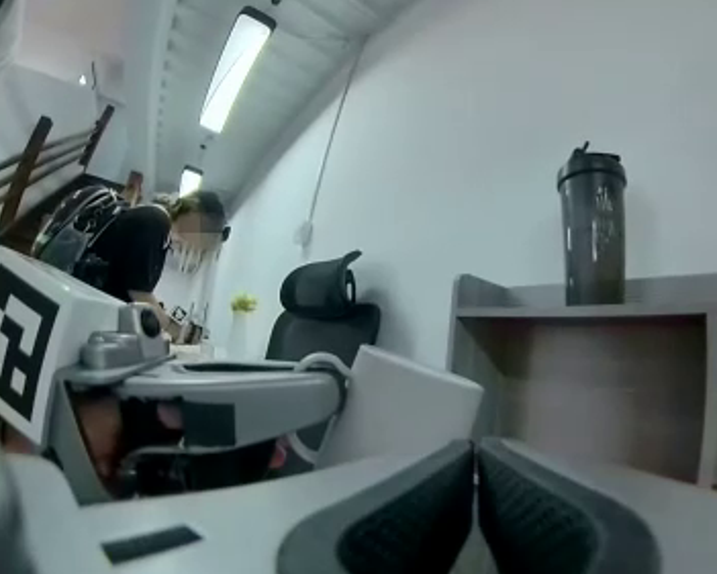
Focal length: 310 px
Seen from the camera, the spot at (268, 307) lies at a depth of 5.4 ft.
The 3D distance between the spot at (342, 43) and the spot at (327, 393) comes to 7.2 ft.
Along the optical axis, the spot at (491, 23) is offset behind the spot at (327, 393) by 1.7 ft.
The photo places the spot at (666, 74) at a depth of 0.9 ft.
